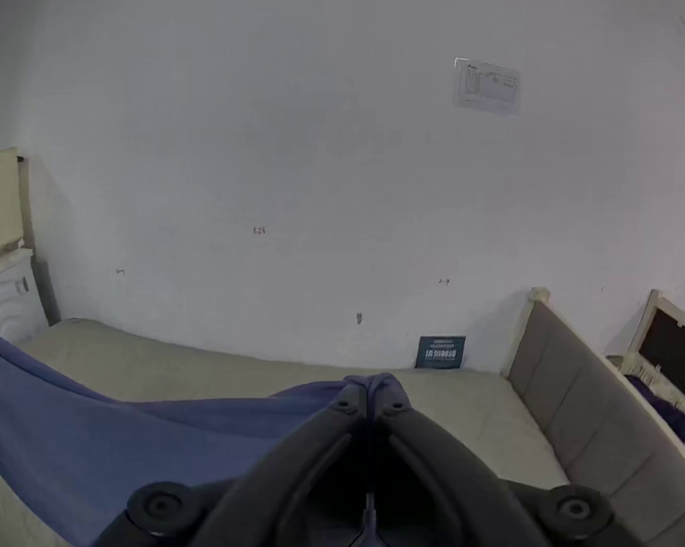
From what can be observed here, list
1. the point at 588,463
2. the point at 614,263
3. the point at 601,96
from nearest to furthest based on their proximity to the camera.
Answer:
the point at 588,463, the point at 601,96, the point at 614,263

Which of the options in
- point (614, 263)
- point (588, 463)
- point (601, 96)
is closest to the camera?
point (588, 463)

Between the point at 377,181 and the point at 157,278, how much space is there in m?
0.86

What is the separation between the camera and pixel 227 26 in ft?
2.16

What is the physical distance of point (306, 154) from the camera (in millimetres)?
809

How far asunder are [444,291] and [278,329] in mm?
585

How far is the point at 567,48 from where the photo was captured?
0.59 meters

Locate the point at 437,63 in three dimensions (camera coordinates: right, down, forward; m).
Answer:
(0.260, -0.611, 0.684)

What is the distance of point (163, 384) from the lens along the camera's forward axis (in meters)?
0.83

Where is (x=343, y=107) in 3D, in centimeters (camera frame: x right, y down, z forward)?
(-0.6, -46.9, 75.5)

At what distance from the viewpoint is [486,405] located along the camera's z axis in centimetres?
79.9

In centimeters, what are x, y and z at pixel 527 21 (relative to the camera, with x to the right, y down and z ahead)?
(56.9, -81.6, 58.0)

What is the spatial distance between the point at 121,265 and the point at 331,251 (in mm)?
853

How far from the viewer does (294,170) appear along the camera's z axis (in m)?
0.83

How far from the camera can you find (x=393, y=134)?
0.78 metres

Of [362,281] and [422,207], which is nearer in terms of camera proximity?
[422,207]

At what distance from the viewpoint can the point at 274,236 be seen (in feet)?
2.97

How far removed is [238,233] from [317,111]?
44.1cm

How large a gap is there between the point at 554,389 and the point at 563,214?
1.935 feet

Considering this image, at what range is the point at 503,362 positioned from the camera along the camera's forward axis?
1.01m

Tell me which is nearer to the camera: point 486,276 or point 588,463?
point 588,463

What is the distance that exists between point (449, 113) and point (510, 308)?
705mm
